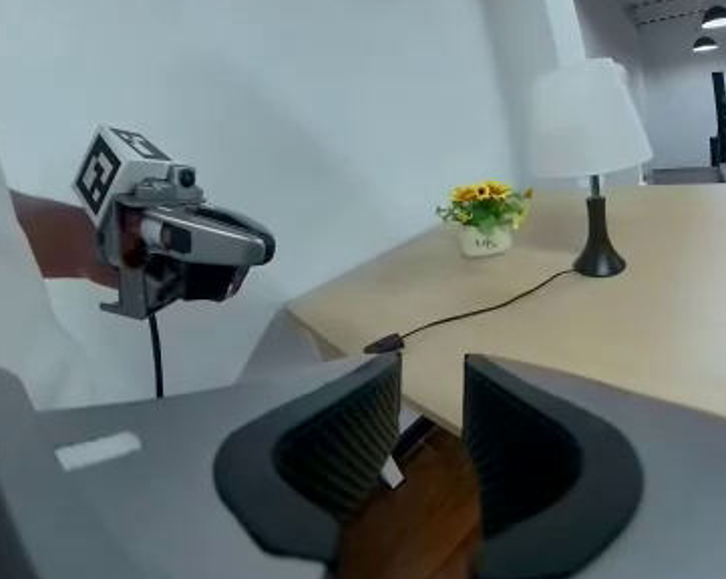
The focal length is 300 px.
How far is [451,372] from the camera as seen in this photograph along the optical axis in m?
0.397

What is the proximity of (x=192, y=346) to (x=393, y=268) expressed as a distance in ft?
1.658

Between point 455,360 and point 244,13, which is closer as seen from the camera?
point 455,360

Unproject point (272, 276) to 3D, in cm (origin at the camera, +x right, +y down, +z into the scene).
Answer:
(-22.0, -2.7, 76.0)

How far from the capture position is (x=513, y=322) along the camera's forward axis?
0.432m

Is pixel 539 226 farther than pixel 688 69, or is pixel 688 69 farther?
pixel 688 69

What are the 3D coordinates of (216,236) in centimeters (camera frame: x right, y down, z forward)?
(-11.7, -3.7, 23.8)

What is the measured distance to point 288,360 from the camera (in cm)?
82.1

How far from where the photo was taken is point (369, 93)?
0.772m

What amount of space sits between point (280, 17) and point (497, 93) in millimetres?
982

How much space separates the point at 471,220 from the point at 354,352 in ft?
1.206

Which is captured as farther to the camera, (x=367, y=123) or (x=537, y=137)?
(x=367, y=123)

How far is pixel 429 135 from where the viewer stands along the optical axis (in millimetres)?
919

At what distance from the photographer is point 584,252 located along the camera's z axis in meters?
0.459

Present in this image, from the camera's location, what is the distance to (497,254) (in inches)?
25.67

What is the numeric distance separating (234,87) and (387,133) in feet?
1.468

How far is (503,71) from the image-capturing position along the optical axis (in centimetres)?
106.3

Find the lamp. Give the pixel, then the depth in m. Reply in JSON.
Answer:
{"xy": [586, 127], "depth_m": 0.309}
